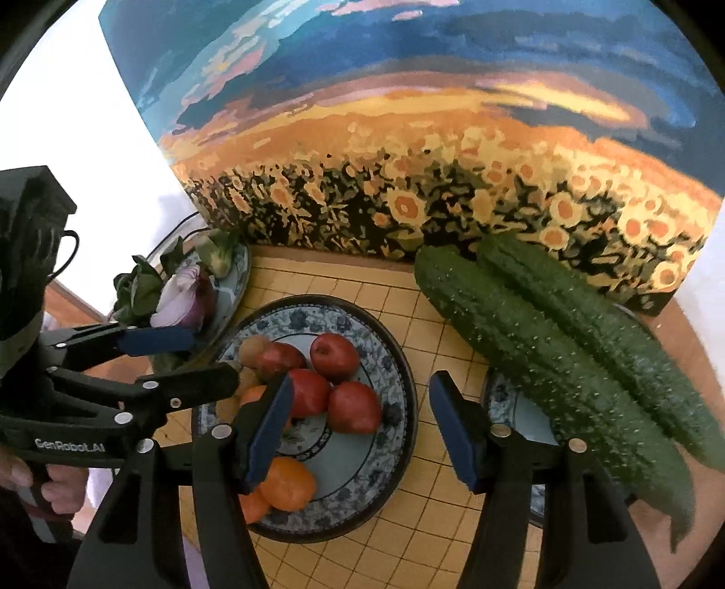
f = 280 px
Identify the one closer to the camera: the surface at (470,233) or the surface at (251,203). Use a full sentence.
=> For the surface at (470,233) versus the surface at (251,203), closer to the camera is the surface at (470,233).
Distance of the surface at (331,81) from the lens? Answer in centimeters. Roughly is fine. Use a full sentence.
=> The distance between the lens and the surface at (331,81) is 12 cm.
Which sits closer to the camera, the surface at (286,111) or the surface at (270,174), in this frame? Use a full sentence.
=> The nearer to the camera, of the surface at (286,111) and the surface at (270,174), is the surface at (286,111).
